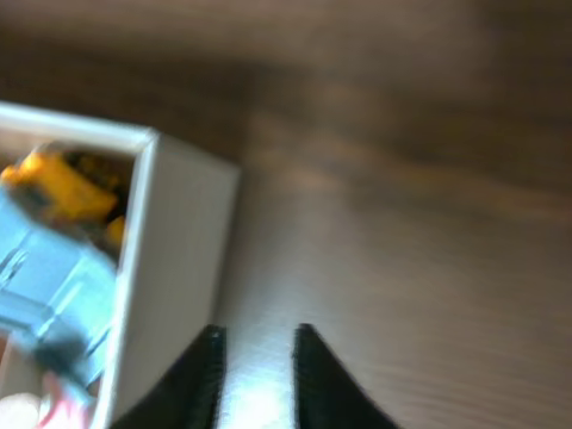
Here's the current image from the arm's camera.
### Checking: how far is the spot at pixel 503,173 from my camera right now?
Maybe 18.3 cm.

### Which is nearest the camera out of the spot at pixel 392,174 and the spot at pixel 175,240?
It looks like the spot at pixel 175,240 is nearer.

### Find the depth of the spot at pixel 260,261.
That's 19.4 cm.

### distance from camera to the spot at pixel 283,211?
I'd estimate 19.2 cm.

### Tell me the distance between the camera and the spot at pixel 243,310.
Somewhere near 19.5 cm.

